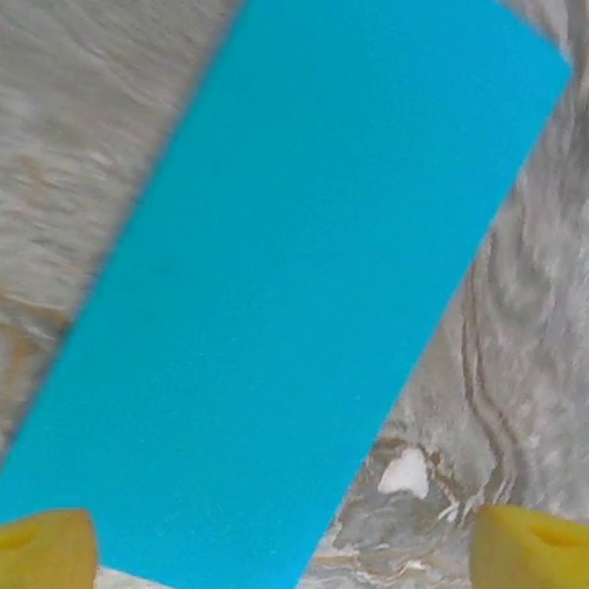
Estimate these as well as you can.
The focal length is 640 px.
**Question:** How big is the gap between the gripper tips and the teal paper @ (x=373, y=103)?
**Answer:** 5.3 inches

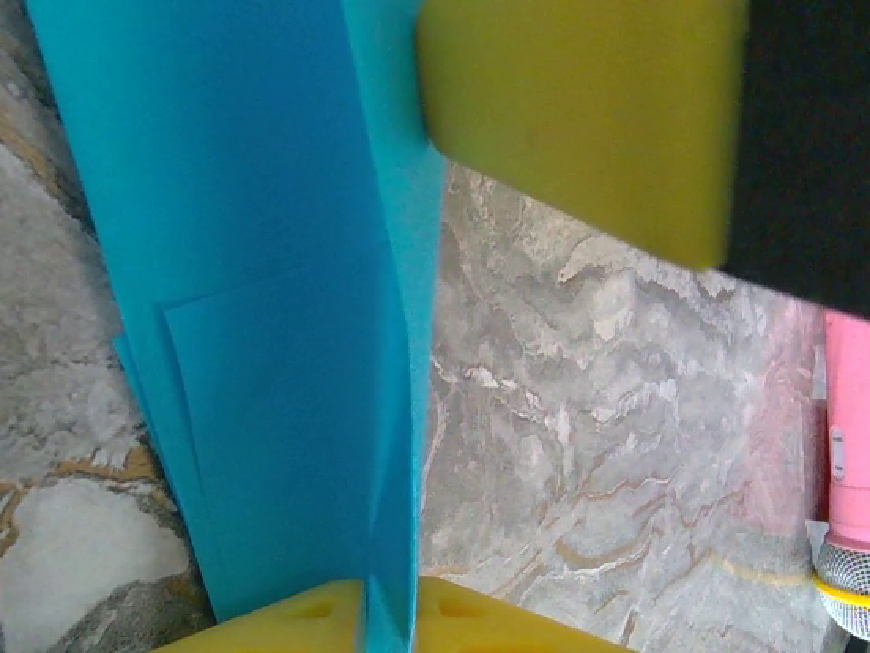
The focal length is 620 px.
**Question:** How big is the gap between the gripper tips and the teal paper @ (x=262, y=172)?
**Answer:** 2.5 inches

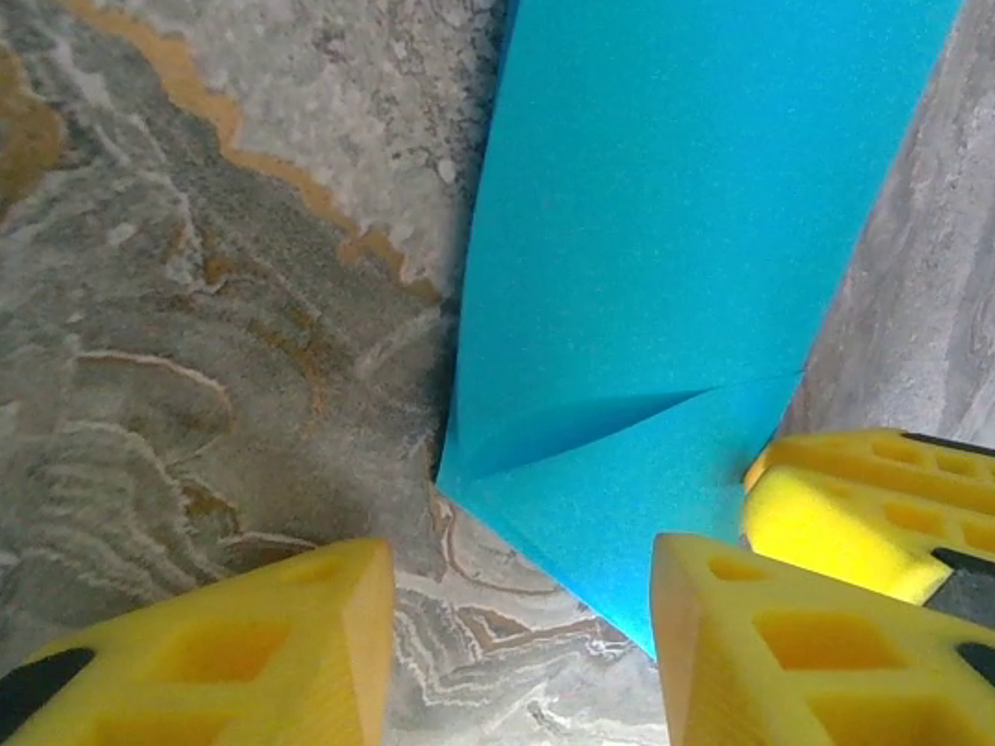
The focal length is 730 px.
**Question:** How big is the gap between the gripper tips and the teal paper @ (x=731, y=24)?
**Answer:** 3.1 inches

